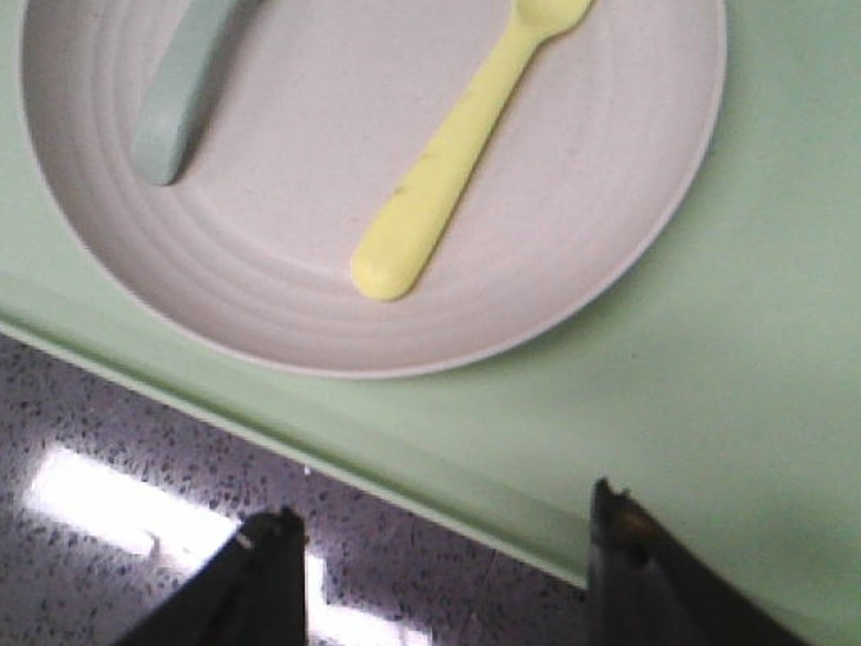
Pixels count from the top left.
Input: What depth does the camera see the tray near (764,382) at?
(a) 26.8 centimetres
(b) 43.4 centimetres
Output: (a) 26.8 centimetres
Input: For alignment with the plate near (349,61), how should the TCP move sideways and vertically in the tool frame?
(a) 3.2 centimetres to the right, 6.1 centimetres down
(b) 3.2 centimetres to the left, 6.1 centimetres down
(c) 3.2 centimetres to the left, 6.1 centimetres up
(d) 3.2 centimetres to the right, 6.1 centimetres up
Output: (c) 3.2 centimetres to the left, 6.1 centimetres up
Input: depth from camera for the plate
(a) 16.6 centimetres
(b) 51.9 centimetres
(c) 29.4 centimetres
Output: (c) 29.4 centimetres
Input: Test item: indicate whether the tray near (764,382) is located left or right of the gripper.
(a) left
(b) right
Output: (b) right
